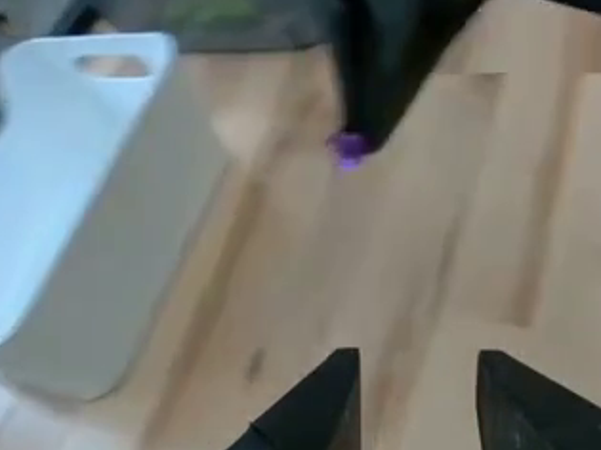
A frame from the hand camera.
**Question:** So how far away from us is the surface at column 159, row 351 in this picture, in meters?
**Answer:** Close to 0.337 m.

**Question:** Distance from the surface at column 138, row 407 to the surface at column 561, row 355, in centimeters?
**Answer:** approx 21.1 cm

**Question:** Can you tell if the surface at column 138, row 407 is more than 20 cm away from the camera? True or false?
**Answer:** True

